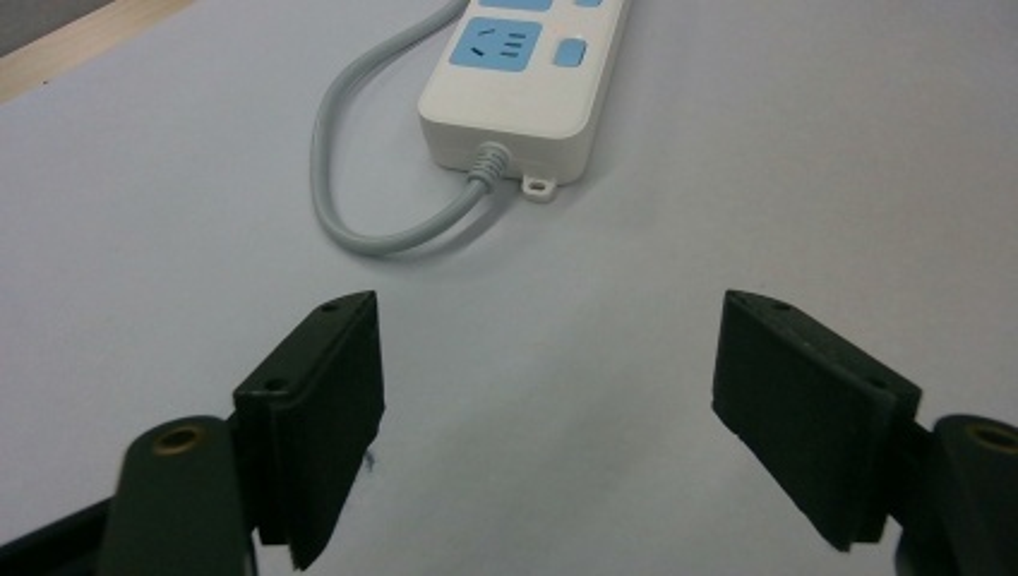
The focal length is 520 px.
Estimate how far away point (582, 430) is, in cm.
17.1
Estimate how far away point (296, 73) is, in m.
0.28
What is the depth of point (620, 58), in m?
0.26
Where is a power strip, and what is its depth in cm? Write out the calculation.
Position in the image: (517, 85)
Edges: (440, 62), (602, 106)
Size in the image = √((602 - 440)² + (106 - 62)²) = 168 px
True size ≈ 7.2 cm
Depth = focal length · true size / size in the image = 520 · 7.2 / 168 = 22.3 cm
